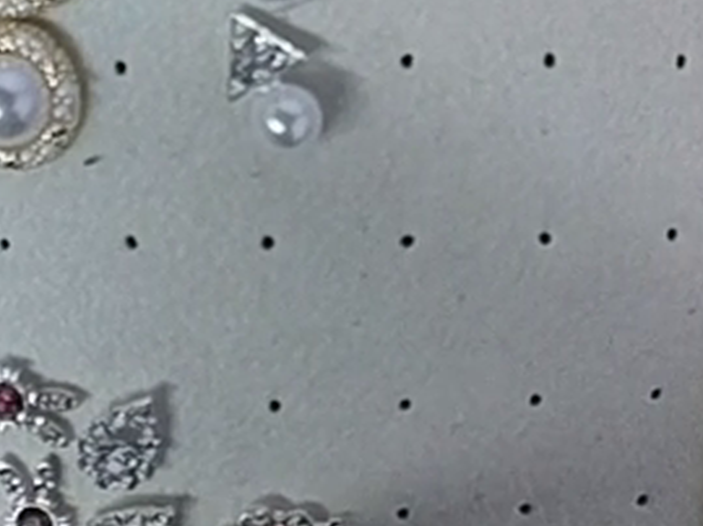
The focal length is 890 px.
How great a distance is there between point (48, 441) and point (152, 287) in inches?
0.88

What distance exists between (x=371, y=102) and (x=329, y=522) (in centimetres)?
4.8

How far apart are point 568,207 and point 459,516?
0.125 feet

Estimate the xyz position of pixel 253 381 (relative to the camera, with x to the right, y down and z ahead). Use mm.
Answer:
(-11, 13, 96)

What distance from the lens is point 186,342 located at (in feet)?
0.31

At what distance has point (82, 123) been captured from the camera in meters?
0.09

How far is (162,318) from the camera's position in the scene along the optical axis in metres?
0.09

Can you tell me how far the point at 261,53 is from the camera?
8.3 centimetres

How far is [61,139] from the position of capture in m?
0.09

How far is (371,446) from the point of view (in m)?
0.10

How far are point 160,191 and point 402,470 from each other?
4.1cm

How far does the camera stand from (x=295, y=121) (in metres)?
0.08

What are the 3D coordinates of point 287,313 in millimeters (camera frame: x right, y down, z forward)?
(-7, 5, 94)

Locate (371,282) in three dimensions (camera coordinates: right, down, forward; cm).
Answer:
(0.2, 0.2, 9.3)

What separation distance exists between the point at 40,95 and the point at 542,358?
2.35 inches

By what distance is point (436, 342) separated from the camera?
9.5 centimetres

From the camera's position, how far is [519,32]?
3.38 inches
